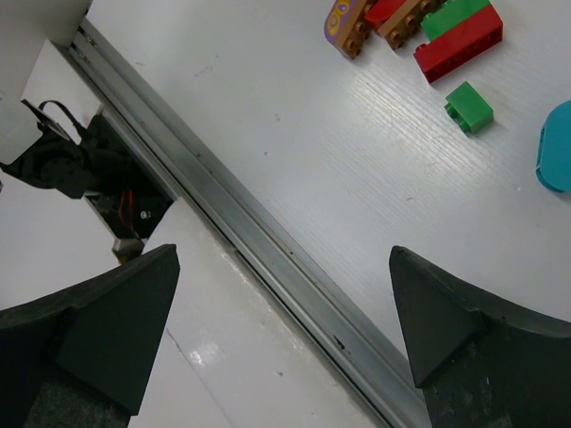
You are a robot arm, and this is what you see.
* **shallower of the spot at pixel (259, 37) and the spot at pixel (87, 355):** The spot at pixel (87, 355).
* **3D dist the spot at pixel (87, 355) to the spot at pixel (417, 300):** 3.6 in.
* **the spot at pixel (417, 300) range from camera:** 4.5 in.
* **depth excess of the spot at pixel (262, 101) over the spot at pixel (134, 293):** 11.5 in.
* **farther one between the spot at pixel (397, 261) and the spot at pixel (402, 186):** The spot at pixel (402, 186).
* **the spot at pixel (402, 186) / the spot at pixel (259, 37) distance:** 9.1 in.
